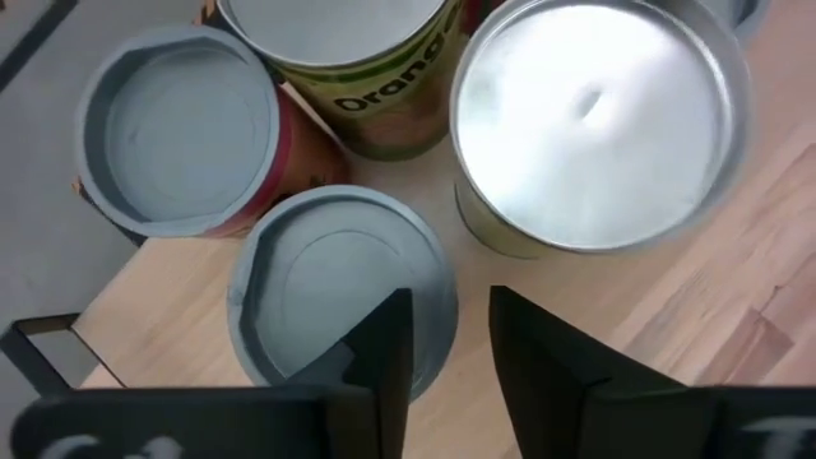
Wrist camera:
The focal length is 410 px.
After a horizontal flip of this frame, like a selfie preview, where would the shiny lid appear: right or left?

left

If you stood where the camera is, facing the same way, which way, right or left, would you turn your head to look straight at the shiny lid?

right

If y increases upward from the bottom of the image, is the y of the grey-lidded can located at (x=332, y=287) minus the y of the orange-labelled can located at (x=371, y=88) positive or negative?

negative

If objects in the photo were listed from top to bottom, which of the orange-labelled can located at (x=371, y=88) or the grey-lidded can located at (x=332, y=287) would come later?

the grey-lidded can

